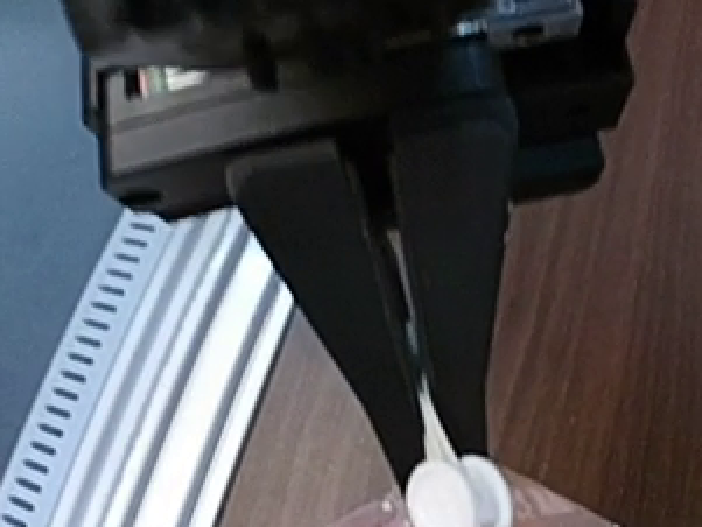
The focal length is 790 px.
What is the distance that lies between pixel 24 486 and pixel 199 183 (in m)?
0.33

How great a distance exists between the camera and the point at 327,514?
363 millimetres

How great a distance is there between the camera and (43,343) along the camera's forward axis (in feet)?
1.44

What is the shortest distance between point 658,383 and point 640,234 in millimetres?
87

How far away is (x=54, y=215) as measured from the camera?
1.595ft

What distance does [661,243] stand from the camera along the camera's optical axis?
1.319ft

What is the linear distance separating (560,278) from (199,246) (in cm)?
20.4

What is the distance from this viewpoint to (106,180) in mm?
130

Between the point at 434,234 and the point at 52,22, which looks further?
the point at 52,22

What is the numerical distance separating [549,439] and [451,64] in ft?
0.90

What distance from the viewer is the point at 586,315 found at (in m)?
0.39

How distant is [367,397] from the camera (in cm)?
12.9

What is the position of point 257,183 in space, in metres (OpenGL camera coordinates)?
(-0.015, 0.013, -0.126)

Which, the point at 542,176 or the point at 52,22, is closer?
the point at 542,176

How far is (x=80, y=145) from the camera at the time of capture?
51.4 cm

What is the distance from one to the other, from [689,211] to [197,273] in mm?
278

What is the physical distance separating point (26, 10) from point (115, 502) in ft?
1.41

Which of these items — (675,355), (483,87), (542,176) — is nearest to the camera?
(483,87)

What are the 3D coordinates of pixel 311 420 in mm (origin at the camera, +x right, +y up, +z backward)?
(-20, -78, -390)

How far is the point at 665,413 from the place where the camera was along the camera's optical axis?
35.5cm

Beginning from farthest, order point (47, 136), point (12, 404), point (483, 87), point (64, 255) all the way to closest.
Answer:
point (47, 136) > point (64, 255) > point (12, 404) > point (483, 87)

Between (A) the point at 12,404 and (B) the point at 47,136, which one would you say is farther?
(B) the point at 47,136

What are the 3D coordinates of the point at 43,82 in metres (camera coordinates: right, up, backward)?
(-0.234, 0.132, -0.556)
